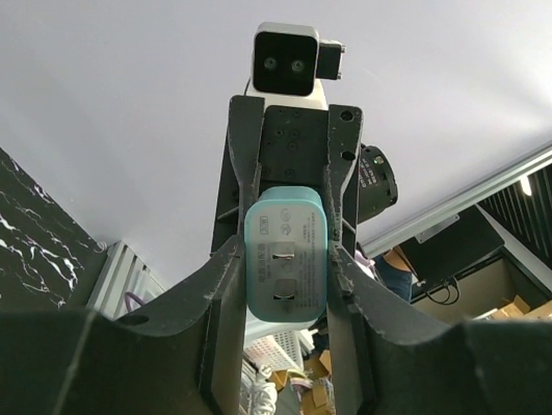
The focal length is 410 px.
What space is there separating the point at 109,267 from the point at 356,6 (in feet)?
2.018

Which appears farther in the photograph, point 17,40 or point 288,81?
point 17,40

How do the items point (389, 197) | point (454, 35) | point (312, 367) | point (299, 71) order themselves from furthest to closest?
point (312, 367) → point (454, 35) → point (389, 197) → point (299, 71)

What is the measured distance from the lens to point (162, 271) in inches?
34.31

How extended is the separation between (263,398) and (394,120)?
27.13 inches

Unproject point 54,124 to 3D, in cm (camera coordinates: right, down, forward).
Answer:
(-36.9, -13.9, 68.4)

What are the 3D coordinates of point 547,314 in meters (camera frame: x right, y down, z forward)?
(2.531, 1.000, 3.656)

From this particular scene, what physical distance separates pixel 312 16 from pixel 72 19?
14.41 inches

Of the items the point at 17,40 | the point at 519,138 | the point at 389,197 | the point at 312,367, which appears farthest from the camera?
the point at 312,367

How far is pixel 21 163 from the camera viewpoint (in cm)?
66.8

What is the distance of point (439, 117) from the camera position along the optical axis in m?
0.751

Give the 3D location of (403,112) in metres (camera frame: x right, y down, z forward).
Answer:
(0.238, -0.176, 0.739)

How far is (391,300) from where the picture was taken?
9.1 centimetres

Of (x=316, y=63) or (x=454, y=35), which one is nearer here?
(x=316, y=63)

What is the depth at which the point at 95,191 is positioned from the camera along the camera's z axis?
0.755 meters

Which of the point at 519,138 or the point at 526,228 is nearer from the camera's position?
the point at 519,138

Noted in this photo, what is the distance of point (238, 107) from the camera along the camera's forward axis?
0.803 ft

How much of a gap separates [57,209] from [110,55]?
269 mm

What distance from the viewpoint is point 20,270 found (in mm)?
557

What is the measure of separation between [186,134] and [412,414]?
0.715 metres

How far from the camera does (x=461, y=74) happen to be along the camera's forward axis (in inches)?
27.99

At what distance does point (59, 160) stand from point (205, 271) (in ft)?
2.335

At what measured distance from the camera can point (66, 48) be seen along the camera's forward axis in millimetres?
630
